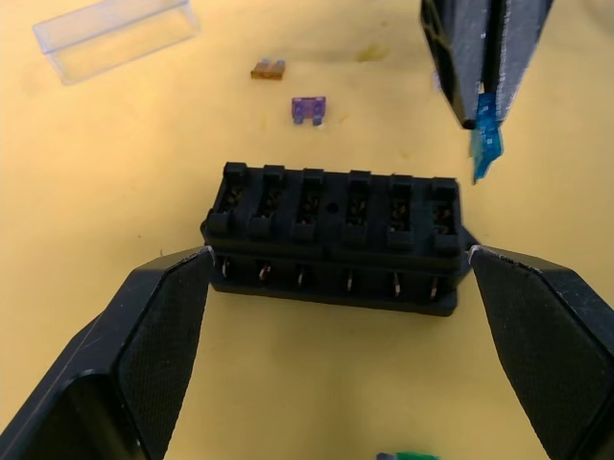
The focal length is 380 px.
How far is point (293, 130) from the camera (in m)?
0.199
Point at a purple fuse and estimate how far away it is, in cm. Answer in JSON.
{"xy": [309, 108], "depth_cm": 19.9}
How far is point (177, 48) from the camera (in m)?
0.243
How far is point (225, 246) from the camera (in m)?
0.135
